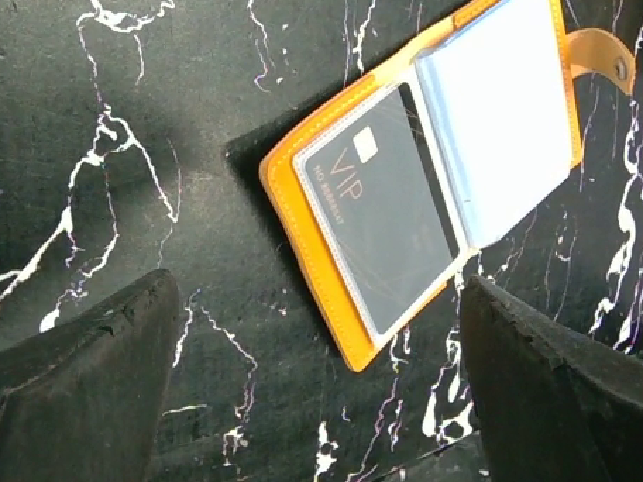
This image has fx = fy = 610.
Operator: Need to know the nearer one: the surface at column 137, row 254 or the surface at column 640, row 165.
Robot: The surface at column 137, row 254.
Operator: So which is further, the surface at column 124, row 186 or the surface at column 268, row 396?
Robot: The surface at column 268, row 396.
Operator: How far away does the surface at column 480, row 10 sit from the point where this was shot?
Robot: 22.7 cm.
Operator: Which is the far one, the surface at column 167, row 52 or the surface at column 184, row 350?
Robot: The surface at column 184, row 350.
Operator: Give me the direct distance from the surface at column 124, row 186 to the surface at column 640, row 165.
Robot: 29.6 cm.
